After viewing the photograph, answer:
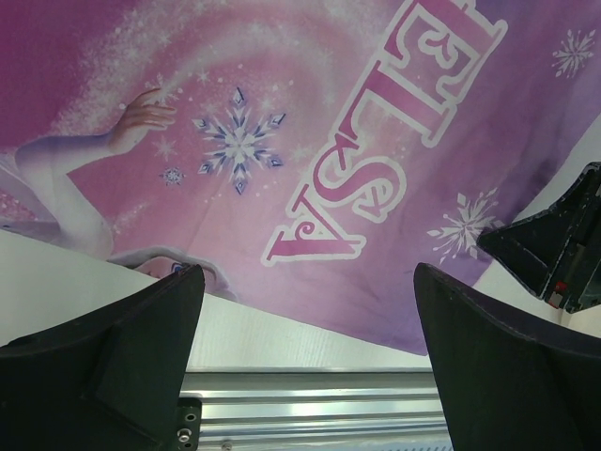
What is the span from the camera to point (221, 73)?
230 mm

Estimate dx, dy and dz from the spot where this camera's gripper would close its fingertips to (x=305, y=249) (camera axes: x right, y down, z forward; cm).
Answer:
(-0.1, 0.0, 15.0)

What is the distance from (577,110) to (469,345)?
0.29 meters

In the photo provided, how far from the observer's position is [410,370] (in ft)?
1.31

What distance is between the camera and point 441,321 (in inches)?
4.64

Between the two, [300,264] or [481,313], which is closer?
[481,313]

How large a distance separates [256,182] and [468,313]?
0.19 meters

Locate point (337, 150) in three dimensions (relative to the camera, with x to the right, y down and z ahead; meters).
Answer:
(0.023, -0.054, 0.264)

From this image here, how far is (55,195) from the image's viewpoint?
24.4 cm

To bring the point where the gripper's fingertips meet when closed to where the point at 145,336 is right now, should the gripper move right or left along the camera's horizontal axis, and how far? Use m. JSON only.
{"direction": "left", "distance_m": 0.044}

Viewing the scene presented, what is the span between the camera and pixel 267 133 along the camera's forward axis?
25.2 centimetres

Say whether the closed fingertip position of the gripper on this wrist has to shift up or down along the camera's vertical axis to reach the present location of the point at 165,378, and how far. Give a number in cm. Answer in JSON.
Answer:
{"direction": "down", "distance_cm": 2.7}

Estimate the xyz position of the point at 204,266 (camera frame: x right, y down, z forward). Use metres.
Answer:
(-0.080, 0.032, 0.289)

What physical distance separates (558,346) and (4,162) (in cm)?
29.4

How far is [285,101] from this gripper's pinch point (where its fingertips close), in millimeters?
140

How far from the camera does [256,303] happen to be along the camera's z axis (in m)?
0.31

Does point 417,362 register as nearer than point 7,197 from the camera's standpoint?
No

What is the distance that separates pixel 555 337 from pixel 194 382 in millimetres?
340

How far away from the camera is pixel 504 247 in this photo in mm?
304

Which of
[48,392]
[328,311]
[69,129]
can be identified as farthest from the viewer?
[328,311]

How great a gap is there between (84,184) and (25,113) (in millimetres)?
52

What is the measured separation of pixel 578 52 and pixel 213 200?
291mm

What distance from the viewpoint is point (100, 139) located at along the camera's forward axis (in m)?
0.23

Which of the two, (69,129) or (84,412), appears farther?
(69,129)

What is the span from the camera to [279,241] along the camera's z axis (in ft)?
0.96

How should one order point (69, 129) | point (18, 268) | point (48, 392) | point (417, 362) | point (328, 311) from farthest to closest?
1. point (417, 362)
2. point (328, 311)
3. point (18, 268)
4. point (69, 129)
5. point (48, 392)

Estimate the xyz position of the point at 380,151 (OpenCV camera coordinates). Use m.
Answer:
(0.056, -0.055, 0.271)
